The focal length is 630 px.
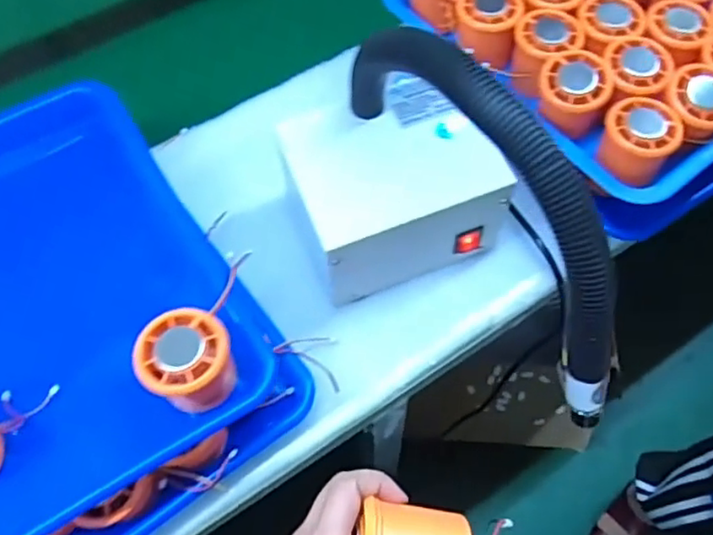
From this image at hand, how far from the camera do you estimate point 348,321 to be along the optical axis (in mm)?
550

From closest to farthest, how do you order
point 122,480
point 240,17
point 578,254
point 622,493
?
point 578,254 → point 122,480 → point 240,17 → point 622,493

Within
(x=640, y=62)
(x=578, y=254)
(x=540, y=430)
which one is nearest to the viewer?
(x=578, y=254)

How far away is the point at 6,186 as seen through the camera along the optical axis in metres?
0.51

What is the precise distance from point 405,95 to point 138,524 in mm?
376

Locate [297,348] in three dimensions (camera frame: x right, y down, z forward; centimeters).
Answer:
(-4.8, 6.7, 52.1)

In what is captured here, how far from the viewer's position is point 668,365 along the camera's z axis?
1217 millimetres

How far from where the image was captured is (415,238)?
1.656 ft

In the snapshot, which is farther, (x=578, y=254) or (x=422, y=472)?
(x=422, y=472)

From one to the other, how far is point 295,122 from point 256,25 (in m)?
0.31

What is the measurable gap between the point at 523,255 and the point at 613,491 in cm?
74.3

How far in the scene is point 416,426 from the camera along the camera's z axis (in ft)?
3.19

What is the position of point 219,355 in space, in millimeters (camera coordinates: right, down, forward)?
(-87, 56, 409)

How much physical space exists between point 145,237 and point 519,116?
0.995 ft

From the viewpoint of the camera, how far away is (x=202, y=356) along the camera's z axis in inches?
16.05

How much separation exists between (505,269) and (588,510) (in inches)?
29.83

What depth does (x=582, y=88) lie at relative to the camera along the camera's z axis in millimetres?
494

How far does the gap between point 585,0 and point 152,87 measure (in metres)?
0.48

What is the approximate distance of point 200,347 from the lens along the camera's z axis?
41.1 cm

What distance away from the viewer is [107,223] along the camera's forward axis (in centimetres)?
51.2

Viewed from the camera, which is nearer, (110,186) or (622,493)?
(110,186)

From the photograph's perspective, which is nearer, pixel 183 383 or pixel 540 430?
pixel 183 383

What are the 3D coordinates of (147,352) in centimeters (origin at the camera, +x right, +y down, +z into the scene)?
(-13.2, 5.4, 41.0)
